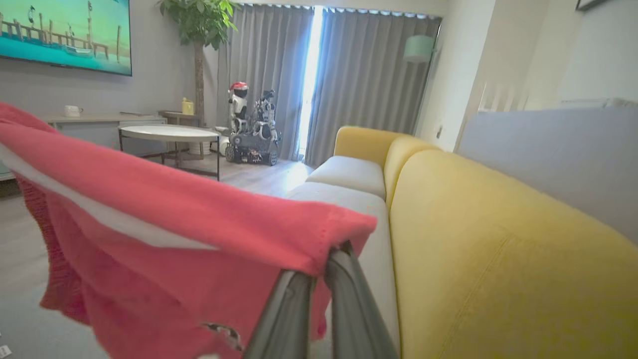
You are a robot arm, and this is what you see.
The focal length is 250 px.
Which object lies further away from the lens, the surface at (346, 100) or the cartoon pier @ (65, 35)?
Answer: That's the surface at (346, 100).
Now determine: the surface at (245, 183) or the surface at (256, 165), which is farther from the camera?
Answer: The surface at (256, 165) is the farther one.
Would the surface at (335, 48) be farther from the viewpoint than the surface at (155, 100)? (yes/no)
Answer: Yes
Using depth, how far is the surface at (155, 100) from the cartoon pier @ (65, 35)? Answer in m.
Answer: Straight line: 1.04 metres.
